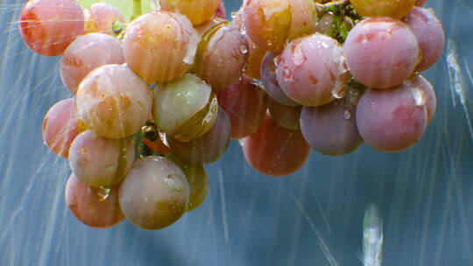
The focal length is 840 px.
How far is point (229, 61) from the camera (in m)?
0.20
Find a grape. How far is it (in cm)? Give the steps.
Pixel: (113, 101)
Edge pixels: (81, 82), (145, 120)
Apparent size = sqrt((145 - 81)^2 + (120 - 82)^2) = 74 px
True size ≈ 1.7 cm
Distance from the camera = focal length * true size / apparent size = 840 * 1.7 / 74 = 19.3 cm
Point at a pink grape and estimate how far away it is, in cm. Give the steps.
Pixel: (160, 45)
Edge pixels: (126, 59), (196, 31)
Apparent size = sqrt((196 - 126)^2 + (59 - 31)^2) = 75 px
True size ≈ 1.8 cm
Distance from the camera = focal length * true size / apparent size = 840 * 1.8 / 75 = 20.2 cm
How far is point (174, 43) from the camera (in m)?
0.20
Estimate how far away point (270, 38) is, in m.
0.20
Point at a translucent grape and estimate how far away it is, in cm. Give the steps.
Pixel: (381, 52)
Edge pixels: (343, 48), (419, 56)
Apparent size = sqrt((419 - 343)^2 + (56 - 48)^2) = 76 px
True size ≈ 1.7 cm
Distance from the camera = focal length * true size / apparent size = 840 * 1.7 / 76 = 18.8 cm
